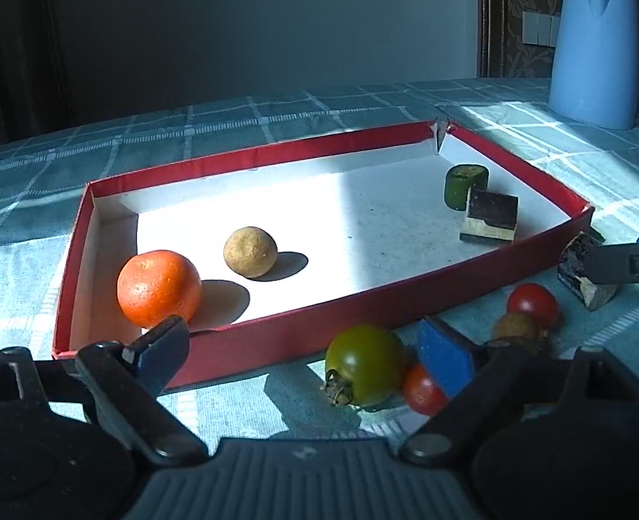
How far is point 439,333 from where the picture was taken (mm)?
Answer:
124 millimetres
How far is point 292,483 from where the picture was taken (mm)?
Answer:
55 millimetres
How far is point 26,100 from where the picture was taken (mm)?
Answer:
936 millimetres
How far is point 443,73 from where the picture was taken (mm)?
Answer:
1105 millimetres
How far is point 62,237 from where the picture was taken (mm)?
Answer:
297 millimetres
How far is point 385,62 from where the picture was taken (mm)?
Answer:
1095 millimetres
